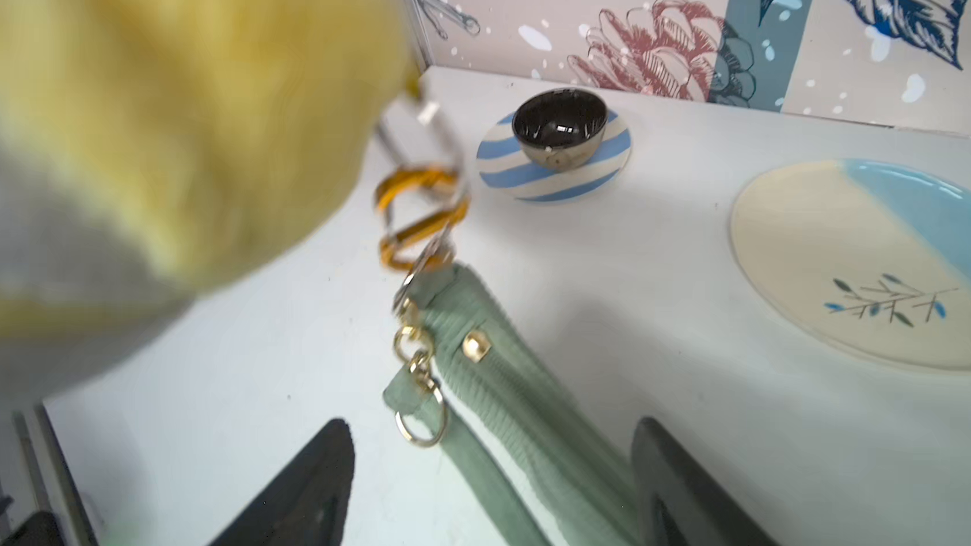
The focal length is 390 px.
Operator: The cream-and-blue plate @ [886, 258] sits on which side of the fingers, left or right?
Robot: Right
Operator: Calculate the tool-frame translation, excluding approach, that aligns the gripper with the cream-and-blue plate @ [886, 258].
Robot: Right 33cm, down 9cm
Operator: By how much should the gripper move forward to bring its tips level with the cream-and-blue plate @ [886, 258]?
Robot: 22cm
